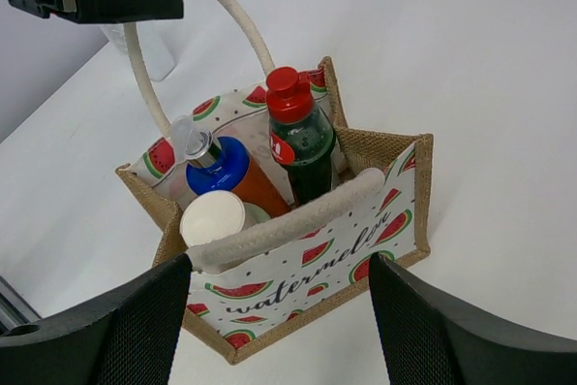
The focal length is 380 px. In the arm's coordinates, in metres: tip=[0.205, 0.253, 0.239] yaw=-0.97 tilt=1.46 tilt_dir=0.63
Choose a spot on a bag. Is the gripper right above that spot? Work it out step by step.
Bag: at (305, 265)
Spot straight below the gripper: (348, 368)
Gap right in the picture ≈ -0.012 m
Gap up in the picture ≈ 0.048 m
Picture right, in the arm's axes = (cos(yaw), sin(yaw)) = (cos(-0.97), sin(-0.97)) = (0.565, -0.825)
Picture up, in the arm's axes = (-sin(yaw), cos(yaw)) = (0.825, 0.565)
Move = gap right × picture right + gap up × picture up = -0.012 × (0.565, -0.825) + 0.048 × (0.825, 0.565) = (0.033, 0.037) m
Goal = tip + move = (0.205, 0.253) + (0.033, 0.037) = (0.238, 0.290) m
Length of the move = √(0.033² + 0.037²) = 0.050 m
Lined up (within 0.02 m)? 0.050 ≥ 0.02, so no
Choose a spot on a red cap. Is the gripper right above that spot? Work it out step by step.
Red cap: at (288, 98)
Spot straight below the gripper: (348, 368)
Gap right in the picture ≈ -0.002 m
Gap up in the picture ≈ 0.124 m
Picture right, in the arm's axes = (cos(yaw), sin(yaw)) = (cos(-0.97), sin(-0.97)) = (0.565, -0.825)
Picture up, in the arm's axes = (-sin(yaw), cos(yaw)) = (0.825, 0.565)
Move = gap right × picture right + gap up × picture up = -0.002 × (0.565, -0.825) + 0.124 × (0.825, 0.565) = (0.101, 0.072) m
Goal = tip + move = (0.205, 0.253) + (0.101, 0.072) = (0.306, 0.325) m
Length of the move = √(0.101² + 0.072²) = 0.124 m
Lined up (within 0.02 m)? 0.124 ≥ 0.02, so no
